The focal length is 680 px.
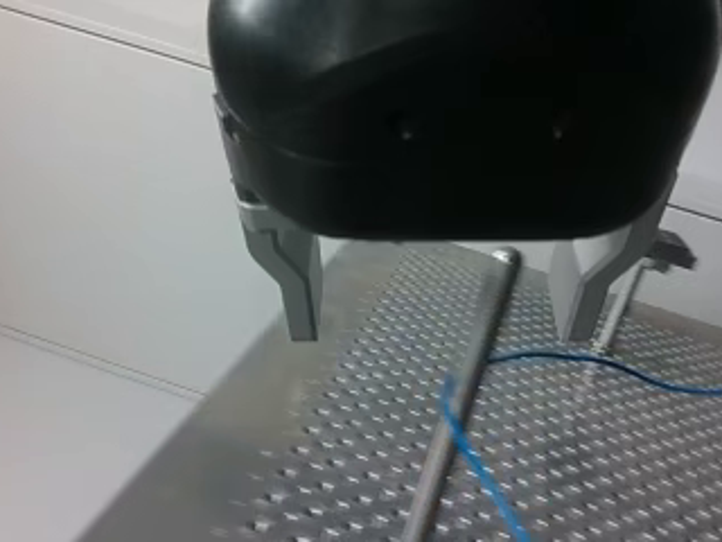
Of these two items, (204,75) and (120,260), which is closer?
(204,75)

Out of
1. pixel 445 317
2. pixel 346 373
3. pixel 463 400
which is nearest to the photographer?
pixel 463 400

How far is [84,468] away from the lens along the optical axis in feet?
4.093

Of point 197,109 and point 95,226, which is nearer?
point 197,109

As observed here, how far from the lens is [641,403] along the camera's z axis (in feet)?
1.669

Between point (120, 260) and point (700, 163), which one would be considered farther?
point (120, 260)

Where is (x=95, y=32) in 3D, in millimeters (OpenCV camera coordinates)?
(-475, -427, 1273)

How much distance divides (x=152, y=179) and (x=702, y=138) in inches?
41.18

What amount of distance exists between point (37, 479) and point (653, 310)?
1048mm

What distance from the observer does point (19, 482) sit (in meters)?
1.189

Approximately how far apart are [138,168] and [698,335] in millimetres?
1044

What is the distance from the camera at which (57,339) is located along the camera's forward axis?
1522mm

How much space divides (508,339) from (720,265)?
734mm

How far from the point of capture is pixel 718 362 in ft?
2.025

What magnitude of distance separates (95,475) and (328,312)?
0.909m

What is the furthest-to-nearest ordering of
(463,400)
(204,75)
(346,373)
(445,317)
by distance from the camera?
(204,75) > (445,317) > (346,373) > (463,400)

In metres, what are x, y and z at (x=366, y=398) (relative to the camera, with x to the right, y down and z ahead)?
(0.004, 0.080, 0.425)

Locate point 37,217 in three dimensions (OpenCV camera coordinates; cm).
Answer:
(-65.8, -10.7, 143.5)

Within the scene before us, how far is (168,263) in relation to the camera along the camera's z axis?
1.391 meters

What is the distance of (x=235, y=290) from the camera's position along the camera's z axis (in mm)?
1372

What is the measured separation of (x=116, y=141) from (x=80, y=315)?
39.5 cm

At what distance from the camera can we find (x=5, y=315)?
153.4cm

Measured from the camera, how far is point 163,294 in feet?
4.652
